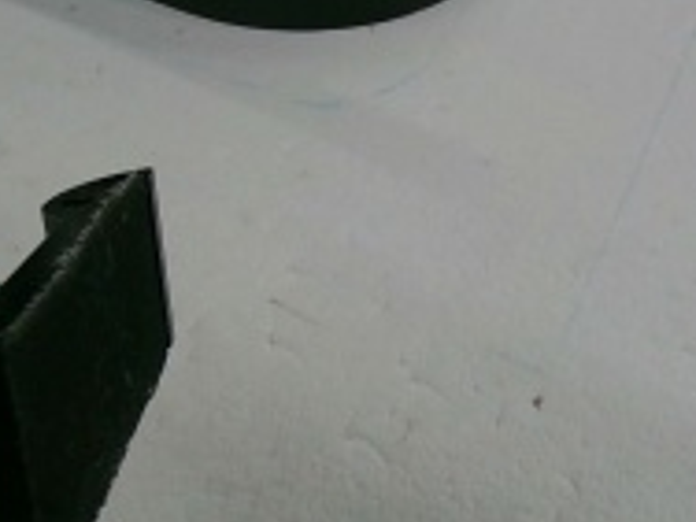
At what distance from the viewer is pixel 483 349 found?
0.182 m

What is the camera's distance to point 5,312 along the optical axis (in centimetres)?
7.6

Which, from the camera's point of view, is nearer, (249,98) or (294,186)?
(294,186)

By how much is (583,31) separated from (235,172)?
0.125 meters

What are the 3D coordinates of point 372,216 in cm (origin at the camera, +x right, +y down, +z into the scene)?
(0.7, -1.1, 20.8)

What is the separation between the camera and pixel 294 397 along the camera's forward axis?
0.175 m

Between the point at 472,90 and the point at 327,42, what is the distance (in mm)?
49

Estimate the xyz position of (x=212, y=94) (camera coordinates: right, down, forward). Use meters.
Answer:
(-0.039, -0.049, 0.238)

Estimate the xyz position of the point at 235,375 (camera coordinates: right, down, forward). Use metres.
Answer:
(-0.024, 0.025, 0.178)

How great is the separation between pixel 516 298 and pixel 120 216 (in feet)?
0.379

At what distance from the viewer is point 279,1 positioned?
25.0 centimetres

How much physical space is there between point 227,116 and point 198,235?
0.045m

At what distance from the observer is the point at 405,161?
221 millimetres

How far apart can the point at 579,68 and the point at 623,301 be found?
0.090 meters

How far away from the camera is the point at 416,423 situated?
0.560 feet

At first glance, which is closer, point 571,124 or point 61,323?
point 61,323

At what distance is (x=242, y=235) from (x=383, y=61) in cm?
8.1

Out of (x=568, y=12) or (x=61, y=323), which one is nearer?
(x=61, y=323)

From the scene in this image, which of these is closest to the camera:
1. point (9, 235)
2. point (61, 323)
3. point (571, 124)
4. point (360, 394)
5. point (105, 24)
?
point (61, 323)

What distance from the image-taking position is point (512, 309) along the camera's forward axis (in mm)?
190

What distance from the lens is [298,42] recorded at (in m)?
0.254

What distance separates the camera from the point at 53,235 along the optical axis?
0.092 metres

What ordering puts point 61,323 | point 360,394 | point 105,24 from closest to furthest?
point 61,323 → point 360,394 → point 105,24
